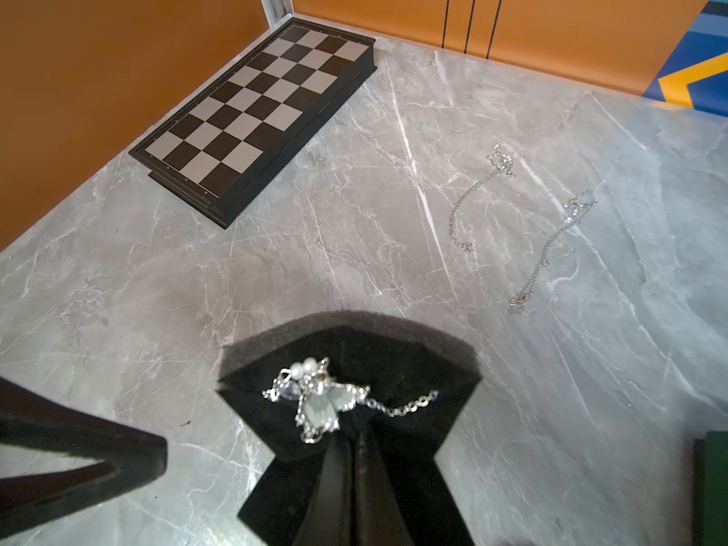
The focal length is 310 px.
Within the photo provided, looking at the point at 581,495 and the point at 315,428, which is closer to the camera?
the point at 315,428

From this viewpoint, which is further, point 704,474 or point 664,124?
point 664,124

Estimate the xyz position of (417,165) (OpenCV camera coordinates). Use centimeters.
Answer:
(6.3, -11.8, 35.9)

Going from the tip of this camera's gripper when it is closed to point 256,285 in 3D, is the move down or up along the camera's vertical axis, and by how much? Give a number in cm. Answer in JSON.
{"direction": "up", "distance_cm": 3.7}

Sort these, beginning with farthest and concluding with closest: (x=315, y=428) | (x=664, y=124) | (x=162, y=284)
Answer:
1. (x=664, y=124)
2. (x=162, y=284)
3. (x=315, y=428)

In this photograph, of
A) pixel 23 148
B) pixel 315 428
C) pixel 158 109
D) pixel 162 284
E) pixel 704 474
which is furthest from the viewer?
pixel 158 109

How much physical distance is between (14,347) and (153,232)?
6.69 inches

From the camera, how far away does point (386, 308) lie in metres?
0.286

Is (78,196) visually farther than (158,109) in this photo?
No

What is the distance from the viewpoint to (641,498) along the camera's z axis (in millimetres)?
212

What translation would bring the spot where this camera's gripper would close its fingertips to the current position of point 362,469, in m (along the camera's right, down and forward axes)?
(0.002, -0.004, -0.020)

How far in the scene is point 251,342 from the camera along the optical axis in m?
0.284

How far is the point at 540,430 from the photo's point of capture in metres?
0.234

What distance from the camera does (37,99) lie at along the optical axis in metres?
0.373

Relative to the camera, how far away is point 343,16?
0.542 metres

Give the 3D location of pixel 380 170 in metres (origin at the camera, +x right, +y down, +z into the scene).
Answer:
(0.019, -0.113, 0.361)

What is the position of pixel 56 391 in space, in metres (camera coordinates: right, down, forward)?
(-0.292, 0.104, 0.281)

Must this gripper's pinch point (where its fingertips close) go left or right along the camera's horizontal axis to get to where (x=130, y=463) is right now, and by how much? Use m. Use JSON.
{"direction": "left", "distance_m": 0.075}

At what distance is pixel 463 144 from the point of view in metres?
0.367

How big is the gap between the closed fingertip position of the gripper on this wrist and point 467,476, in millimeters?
174

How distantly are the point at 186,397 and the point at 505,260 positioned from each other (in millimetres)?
315

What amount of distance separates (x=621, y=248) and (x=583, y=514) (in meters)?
0.210

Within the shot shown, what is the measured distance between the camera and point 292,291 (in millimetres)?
303

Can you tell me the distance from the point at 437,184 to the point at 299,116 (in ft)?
0.593

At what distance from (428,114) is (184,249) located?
0.335m

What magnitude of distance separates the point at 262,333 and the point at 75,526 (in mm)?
190

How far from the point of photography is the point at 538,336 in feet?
0.863
